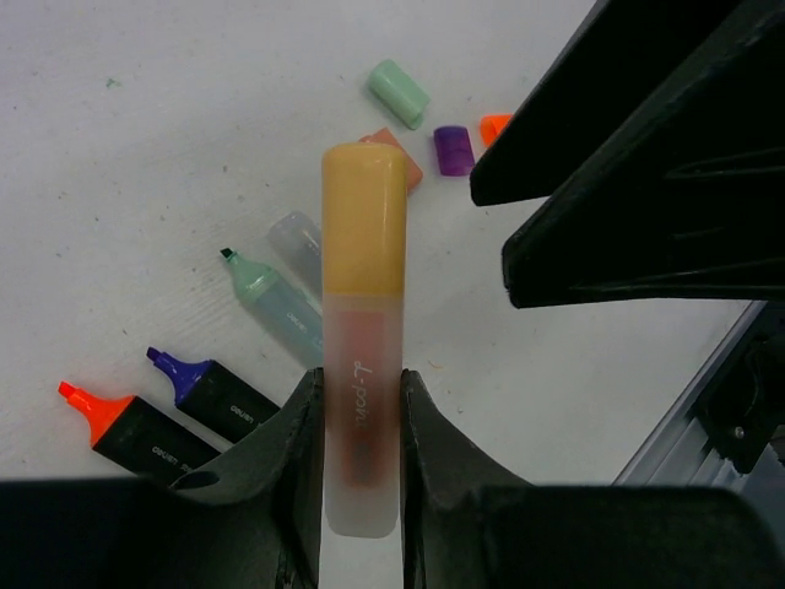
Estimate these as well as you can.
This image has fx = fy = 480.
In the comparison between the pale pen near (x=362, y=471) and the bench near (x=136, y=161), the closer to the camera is the pale pen.
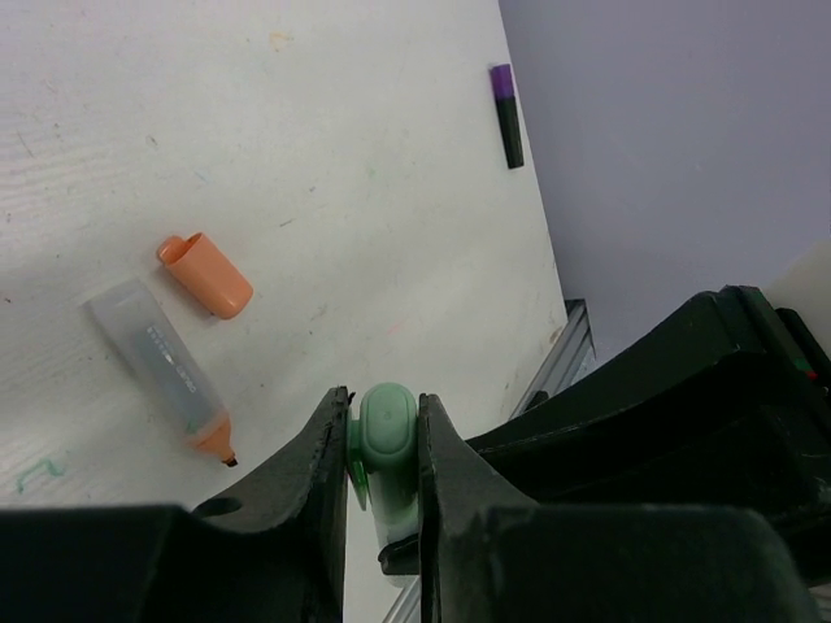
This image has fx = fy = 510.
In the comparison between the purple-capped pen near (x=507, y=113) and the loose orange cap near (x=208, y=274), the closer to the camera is the loose orange cap.
